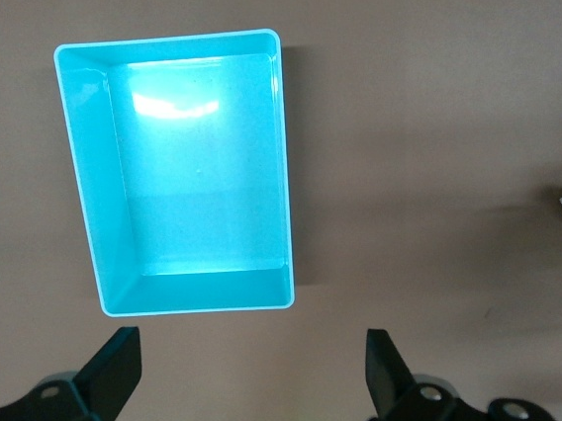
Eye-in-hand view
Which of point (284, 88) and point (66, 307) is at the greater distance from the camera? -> point (66, 307)
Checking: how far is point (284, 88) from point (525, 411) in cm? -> 46.1 centimeters
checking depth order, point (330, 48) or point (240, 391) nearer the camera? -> point (330, 48)
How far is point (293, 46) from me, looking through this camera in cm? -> 49.0 centimeters
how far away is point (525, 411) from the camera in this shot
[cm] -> 9.7 centimeters
